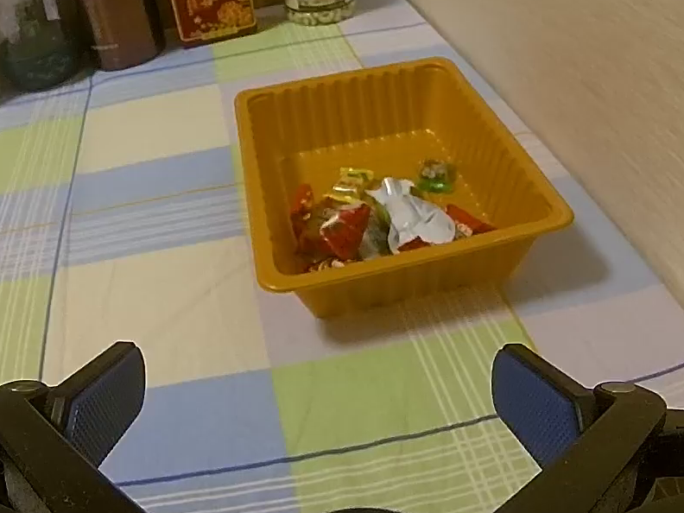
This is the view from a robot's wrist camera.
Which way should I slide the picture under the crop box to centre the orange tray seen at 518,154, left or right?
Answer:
left
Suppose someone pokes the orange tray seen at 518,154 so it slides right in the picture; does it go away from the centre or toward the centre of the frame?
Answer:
away from the centre
